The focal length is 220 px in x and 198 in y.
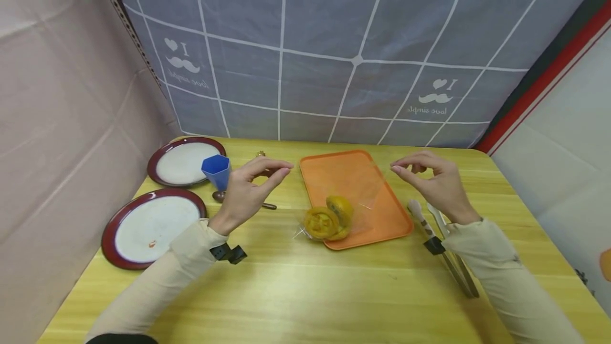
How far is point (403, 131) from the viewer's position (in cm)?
65.9

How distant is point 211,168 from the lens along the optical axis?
0.506 meters

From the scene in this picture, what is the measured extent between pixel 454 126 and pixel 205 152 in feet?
2.364

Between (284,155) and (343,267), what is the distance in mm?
371

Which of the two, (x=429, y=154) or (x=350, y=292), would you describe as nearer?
(x=429, y=154)

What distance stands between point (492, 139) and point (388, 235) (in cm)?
52.3

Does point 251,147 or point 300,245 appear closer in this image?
point 300,245

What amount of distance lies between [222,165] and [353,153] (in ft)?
1.222

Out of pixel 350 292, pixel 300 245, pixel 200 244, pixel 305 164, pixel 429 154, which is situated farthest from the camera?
pixel 305 164

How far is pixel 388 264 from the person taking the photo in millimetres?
462

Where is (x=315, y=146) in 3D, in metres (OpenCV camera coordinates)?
(0.026, -0.084, 0.695)

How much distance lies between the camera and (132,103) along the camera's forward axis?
590mm

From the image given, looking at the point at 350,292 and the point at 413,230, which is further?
the point at 413,230

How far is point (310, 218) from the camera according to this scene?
0.461 meters

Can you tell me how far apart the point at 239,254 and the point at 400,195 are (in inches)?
16.03

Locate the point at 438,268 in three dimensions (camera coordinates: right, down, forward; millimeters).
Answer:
(275, 224, 463)

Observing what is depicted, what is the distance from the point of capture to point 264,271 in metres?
0.443

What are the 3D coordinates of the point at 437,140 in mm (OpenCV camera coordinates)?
(407, -106, 695)

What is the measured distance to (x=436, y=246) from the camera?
0.360 metres

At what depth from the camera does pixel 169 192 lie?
558mm

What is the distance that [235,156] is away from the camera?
65.0 centimetres

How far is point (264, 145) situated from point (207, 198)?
0.255 meters

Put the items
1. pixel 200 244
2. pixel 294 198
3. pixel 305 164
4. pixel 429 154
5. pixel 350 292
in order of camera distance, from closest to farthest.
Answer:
pixel 200 244 < pixel 429 154 < pixel 350 292 < pixel 294 198 < pixel 305 164
